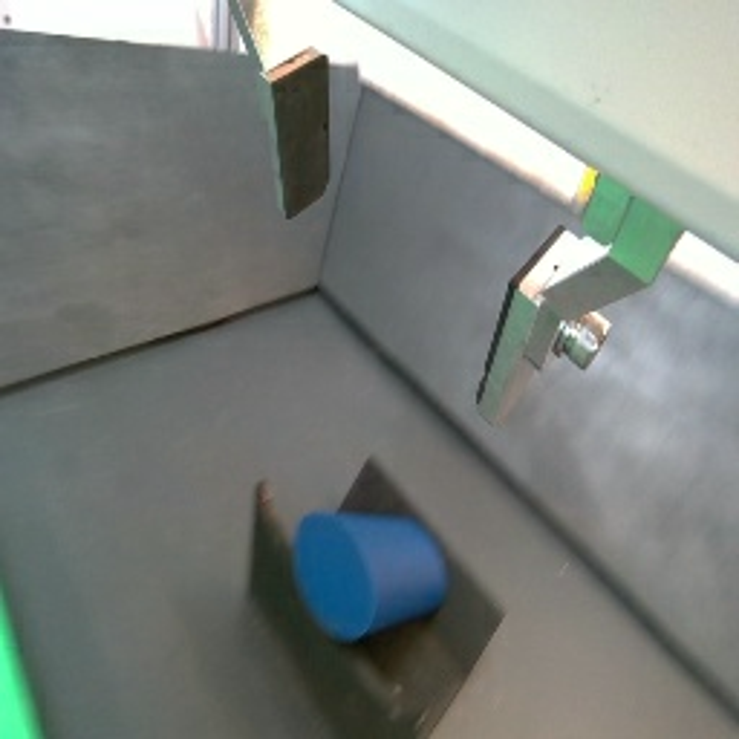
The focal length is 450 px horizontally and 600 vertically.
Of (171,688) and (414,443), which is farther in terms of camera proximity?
(414,443)

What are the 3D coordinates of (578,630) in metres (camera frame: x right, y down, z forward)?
(0.157, 0.140, 0.323)

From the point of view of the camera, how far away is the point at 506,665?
29.4cm

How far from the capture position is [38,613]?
25.2cm

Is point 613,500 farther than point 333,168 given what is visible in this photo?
No

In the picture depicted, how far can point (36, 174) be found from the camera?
35.8 cm

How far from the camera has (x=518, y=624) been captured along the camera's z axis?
315 millimetres

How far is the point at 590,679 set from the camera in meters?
0.30

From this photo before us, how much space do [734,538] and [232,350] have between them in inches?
16.76

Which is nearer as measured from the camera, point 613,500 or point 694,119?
point 694,119

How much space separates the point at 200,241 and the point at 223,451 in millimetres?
174

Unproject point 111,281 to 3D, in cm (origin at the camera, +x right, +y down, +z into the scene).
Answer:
(-21.5, -5.9, 38.7)

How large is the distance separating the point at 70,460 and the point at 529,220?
43.3 cm

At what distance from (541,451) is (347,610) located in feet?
0.81

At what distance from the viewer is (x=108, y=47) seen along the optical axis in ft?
1.31

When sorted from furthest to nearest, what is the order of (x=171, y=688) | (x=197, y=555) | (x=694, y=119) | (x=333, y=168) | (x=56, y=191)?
(x=333, y=168) > (x=56, y=191) > (x=197, y=555) > (x=171, y=688) > (x=694, y=119)

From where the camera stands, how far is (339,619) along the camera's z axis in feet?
0.69

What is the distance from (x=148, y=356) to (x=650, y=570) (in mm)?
434

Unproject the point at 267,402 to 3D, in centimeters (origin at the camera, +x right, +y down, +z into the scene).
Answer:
(-8.3, 2.0, 40.1)

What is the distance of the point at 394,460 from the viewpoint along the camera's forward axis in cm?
39.0

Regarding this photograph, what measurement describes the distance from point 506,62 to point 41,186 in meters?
0.41

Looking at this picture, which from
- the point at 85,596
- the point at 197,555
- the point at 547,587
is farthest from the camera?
the point at 547,587

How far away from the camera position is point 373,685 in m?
0.21
